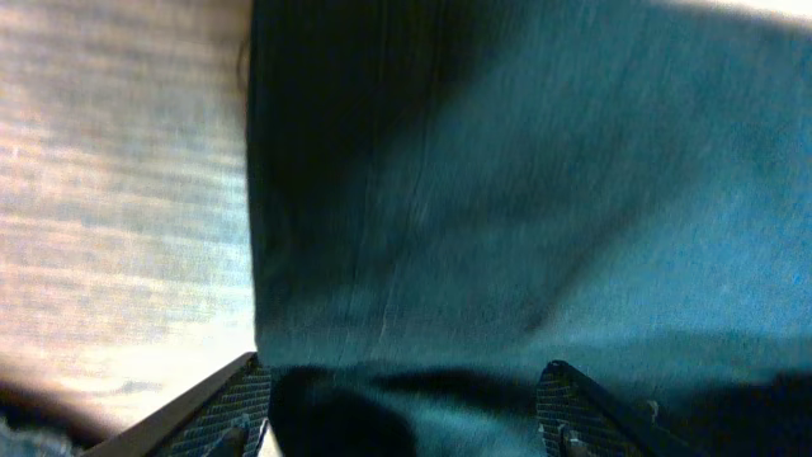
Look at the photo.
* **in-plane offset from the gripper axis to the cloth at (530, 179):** 3 centimeters to the right, then 4 centimeters up.
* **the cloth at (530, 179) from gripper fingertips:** 5 centimeters.
